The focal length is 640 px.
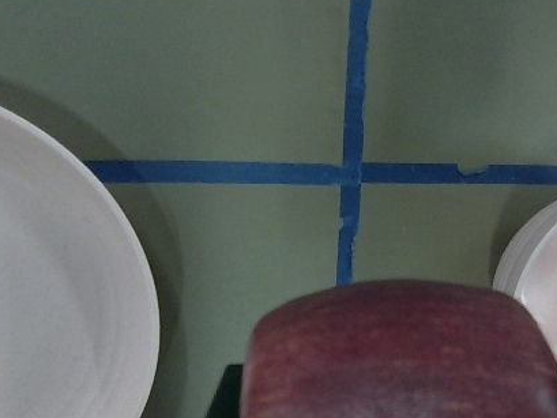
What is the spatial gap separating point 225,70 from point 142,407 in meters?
0.15

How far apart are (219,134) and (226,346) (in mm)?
100

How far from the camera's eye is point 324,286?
1.008 feet

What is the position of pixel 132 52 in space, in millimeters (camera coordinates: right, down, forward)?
(-60, -65, 276)

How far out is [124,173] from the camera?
0.930 feet

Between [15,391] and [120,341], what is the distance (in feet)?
0.17

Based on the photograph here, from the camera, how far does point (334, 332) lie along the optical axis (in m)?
0.14

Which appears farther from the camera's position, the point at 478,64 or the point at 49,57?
the point at 478,64

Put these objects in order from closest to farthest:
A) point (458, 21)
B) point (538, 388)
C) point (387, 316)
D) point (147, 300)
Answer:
point (538, 388) → point (387, 316) → point (147, 300) → point (458, 21)

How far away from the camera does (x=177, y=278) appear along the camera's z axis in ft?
0.97

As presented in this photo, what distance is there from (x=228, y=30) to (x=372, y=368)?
0.19m

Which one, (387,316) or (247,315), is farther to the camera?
(247,315)

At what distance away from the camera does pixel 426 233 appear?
310 mm

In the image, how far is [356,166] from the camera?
299mm

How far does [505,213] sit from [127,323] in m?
0.19

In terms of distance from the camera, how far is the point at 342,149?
0.972 ft

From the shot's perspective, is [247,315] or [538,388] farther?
[247,315]

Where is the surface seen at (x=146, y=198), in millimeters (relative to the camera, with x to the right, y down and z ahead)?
(-57, -5, 287)

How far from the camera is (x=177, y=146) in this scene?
285 mm

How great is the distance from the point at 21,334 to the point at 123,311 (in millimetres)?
47

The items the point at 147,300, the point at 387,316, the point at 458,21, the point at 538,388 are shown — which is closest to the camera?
the point at 538,388

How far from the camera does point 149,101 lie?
280 millimetres

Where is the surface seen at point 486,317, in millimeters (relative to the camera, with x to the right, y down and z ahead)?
(46, 24, 138)
